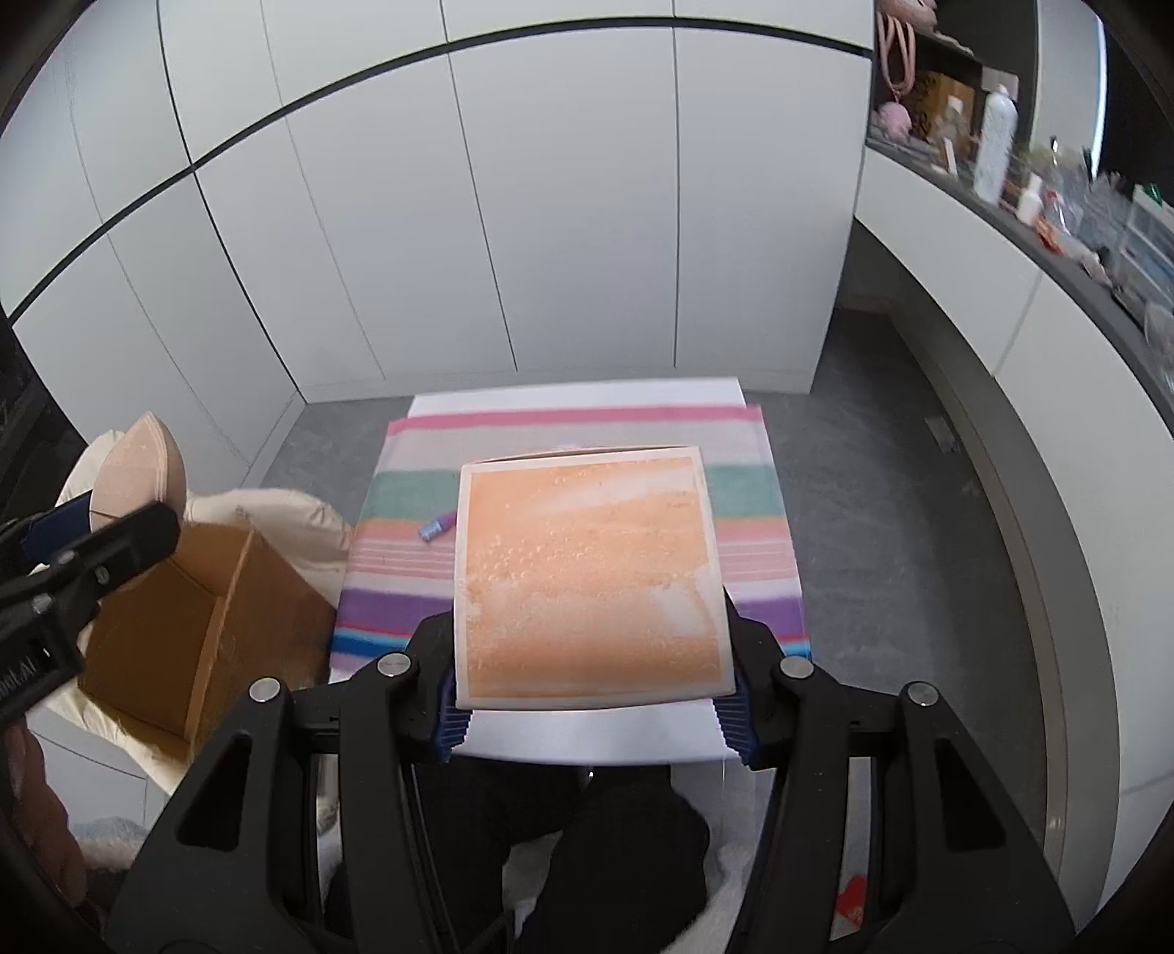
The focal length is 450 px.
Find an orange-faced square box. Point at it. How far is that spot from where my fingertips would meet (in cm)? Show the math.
Where the fingertips would meet: at (593, 590), depth ≈ 12.9 cm
Orange-faced square box: at (588, 574), depth ≈ 8.0 cm
Ahead = object depth − fingertip depth = 8.0 − 12.9 = -4.9 cm
Right of the fingertips ≈ -0.1 cm
Down from the fingertips ≈ -1.7 cm
Total distance = √(ahead² + right² + down²) = √((-4.9)² + (-0.1)² + (-1.7)²) = 5.2 cm
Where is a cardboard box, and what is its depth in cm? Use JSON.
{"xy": [226, 614], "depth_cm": 31.2}
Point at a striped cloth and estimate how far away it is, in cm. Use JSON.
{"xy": [397, 577], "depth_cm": 52.2}
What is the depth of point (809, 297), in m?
1.04
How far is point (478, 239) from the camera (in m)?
1.00
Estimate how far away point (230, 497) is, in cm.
53.4
